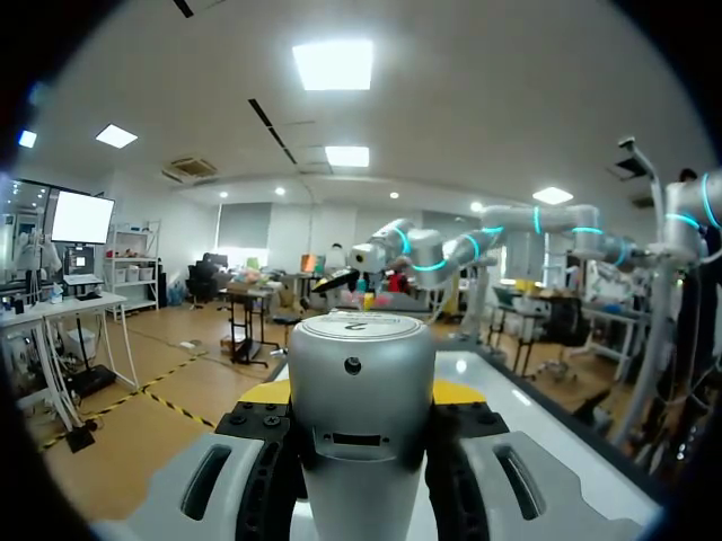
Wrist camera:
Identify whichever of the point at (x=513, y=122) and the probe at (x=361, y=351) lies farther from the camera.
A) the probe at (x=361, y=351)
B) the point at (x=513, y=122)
B)
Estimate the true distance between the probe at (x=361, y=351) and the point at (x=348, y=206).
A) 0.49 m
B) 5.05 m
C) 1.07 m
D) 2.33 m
B)
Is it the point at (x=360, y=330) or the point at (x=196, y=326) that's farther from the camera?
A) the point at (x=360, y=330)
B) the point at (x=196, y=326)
B)
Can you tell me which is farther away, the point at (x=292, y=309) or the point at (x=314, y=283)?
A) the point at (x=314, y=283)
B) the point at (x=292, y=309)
A)
